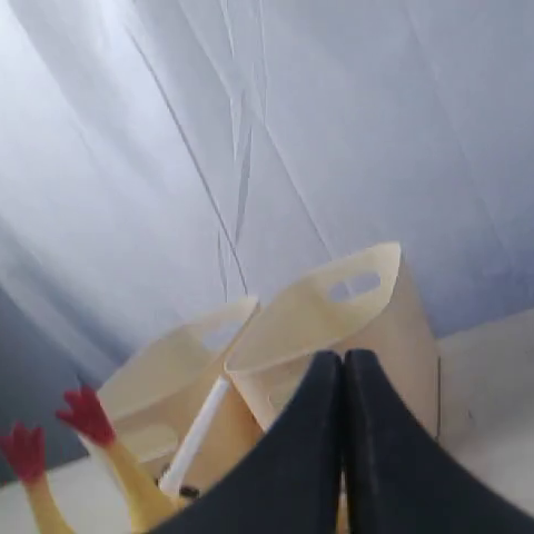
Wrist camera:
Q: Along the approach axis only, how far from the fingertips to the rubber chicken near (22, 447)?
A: 7.5 in.
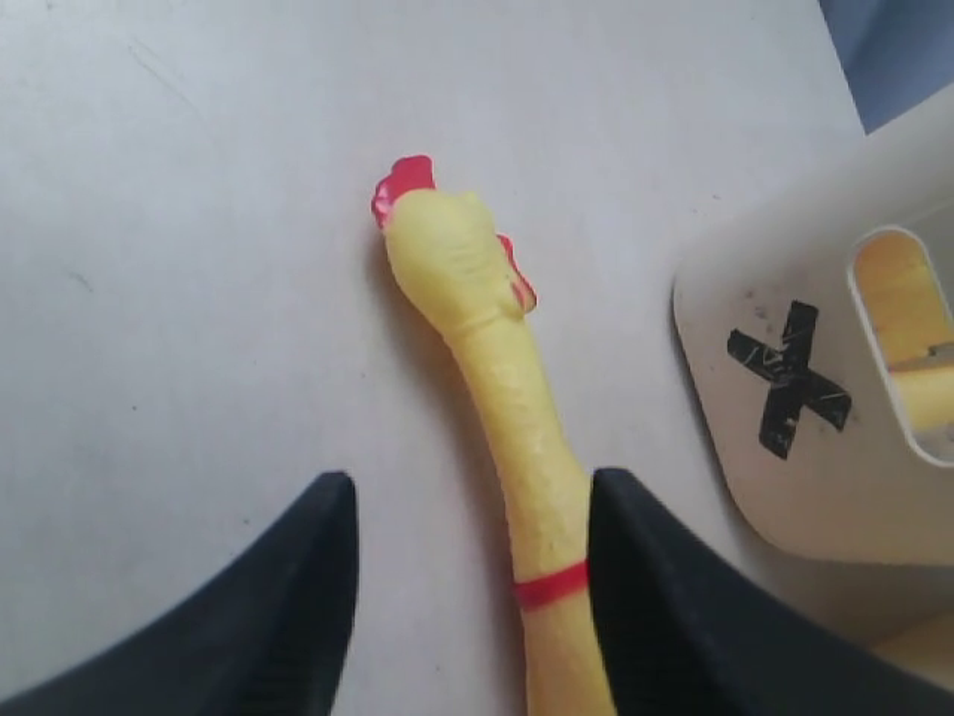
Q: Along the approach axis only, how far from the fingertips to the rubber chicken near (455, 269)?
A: 5.5 in.
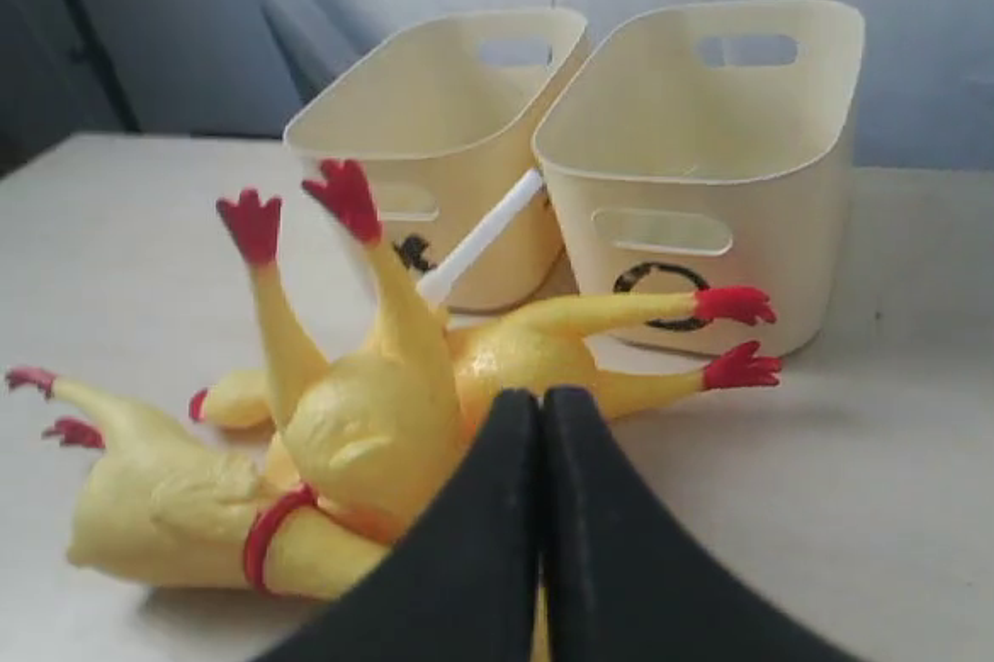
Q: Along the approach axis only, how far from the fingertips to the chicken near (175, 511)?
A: 9.1 in.
